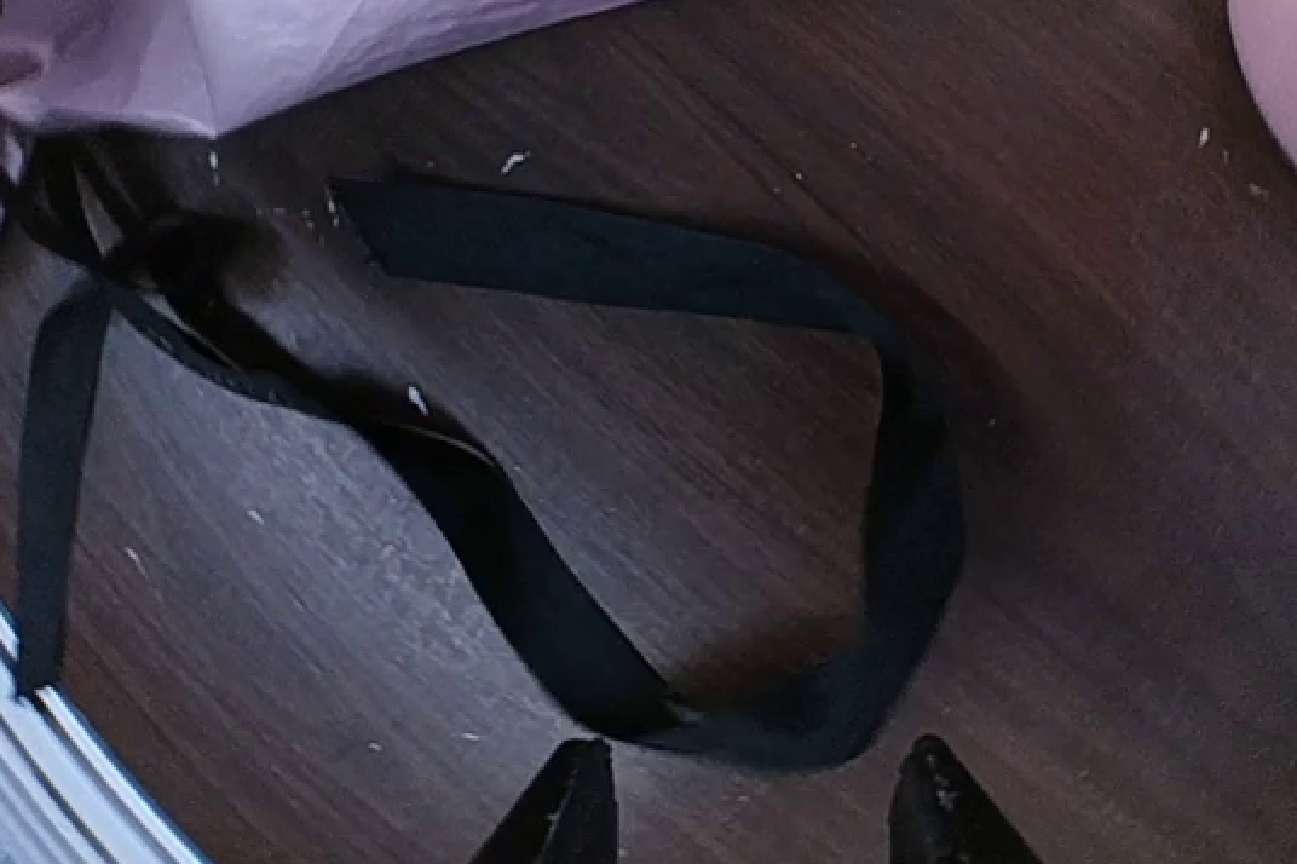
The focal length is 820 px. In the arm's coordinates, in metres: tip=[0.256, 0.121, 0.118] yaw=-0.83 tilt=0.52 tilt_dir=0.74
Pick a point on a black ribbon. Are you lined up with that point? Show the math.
Black ribbon: at (431, 233)
Spot straight below the gripper: (752, 599)
Error right in the image ≈ -0.084 m
Error up in the image ≈ 0.097 m
Image right, in the arm's axes = (cos(yaw), sin(yaw)) = (cos(-0.83), sin(-0.83)) = (0.675, -0.738)
Image up, in the arm's axes = (-sin(yaw), cos(yaw)) = (0.738, 0.675)
Move = error right × image right + error up × image up = -0.084 × (0.675, -0.738) + 0.097 × (0.738, 0.675) = (0.015, 0.127) m
New position = tip + move = (0.256, 0.121) + (0.015, 0.127) = (0.271, 0.248) m
Distance to move = √(0.015² + 0.127²) = 0.128 m
Lined up (within 0.02 m)? 0.128 ≥ 0.02, so no
